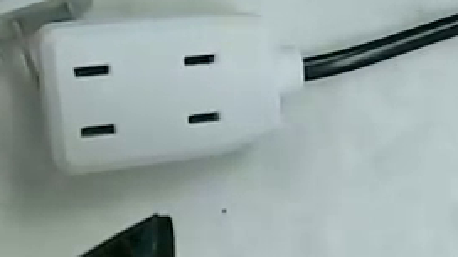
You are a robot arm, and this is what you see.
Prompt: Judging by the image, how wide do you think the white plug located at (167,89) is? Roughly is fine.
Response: I'd say 1 inch.

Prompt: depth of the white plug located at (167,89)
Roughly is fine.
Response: Approximately 6 inches.

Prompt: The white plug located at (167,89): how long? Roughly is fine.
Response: 2 inches or so.

